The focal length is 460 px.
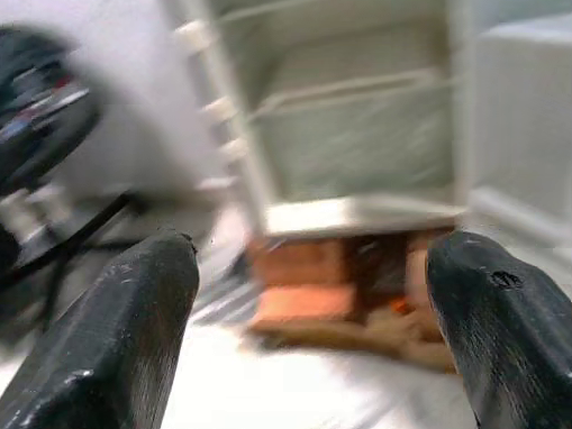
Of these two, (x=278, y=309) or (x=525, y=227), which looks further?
(x=278, y=309)

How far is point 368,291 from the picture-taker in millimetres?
997

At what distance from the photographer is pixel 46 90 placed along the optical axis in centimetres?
110.3

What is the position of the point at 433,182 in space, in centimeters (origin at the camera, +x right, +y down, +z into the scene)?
(27.7, -6.0, 86.5)

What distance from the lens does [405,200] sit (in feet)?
2.855

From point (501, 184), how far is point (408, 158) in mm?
279

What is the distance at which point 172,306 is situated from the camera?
8.2cm

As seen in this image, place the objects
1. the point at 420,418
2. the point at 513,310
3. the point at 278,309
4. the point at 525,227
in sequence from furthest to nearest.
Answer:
the point at 278,309 > the point at 420,418 > the point at 525,227 > the point at 513,310

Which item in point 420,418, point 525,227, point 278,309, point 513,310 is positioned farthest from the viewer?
point 278,309

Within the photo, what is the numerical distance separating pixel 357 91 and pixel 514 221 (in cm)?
36.7

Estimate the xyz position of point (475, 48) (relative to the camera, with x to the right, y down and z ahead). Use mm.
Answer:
(206, -180, 501)

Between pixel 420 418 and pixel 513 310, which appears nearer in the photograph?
pixel 513 310

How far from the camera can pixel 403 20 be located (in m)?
0.807

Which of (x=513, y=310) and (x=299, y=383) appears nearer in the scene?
(x=513, y=310)

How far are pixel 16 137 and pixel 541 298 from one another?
108.4 cm

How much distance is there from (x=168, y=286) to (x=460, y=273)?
2.08 inches

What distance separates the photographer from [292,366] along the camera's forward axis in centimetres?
90.9

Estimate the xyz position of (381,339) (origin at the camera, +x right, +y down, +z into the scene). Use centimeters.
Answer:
(17.8, 23.4, 84.8)

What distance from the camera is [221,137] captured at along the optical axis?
0.768 m

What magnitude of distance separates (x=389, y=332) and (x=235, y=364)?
0.324 metres

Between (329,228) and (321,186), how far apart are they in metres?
0.091

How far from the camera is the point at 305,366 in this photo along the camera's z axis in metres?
0.902

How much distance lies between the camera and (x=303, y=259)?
937mm
